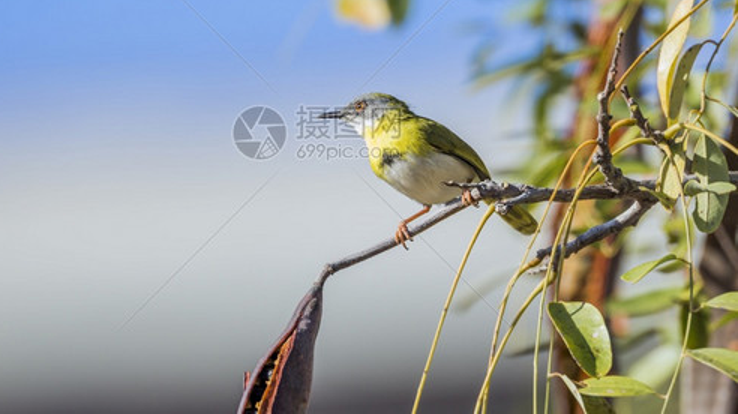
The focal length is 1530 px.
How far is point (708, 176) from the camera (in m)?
0.468
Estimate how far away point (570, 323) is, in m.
0.459
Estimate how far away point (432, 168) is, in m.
0.715
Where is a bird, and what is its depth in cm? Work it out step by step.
Position in the image: (419, 158)
Edge pixels: (345, 105), (531, 233)
Span in pixels = √((531 - 345)² + (233 - 105)²) = 226 px
Real span ≈ 10.8 cm
Depth = focal length · real span / span in pixels = 1530 · 10.8 / 226 = 73.1 cm
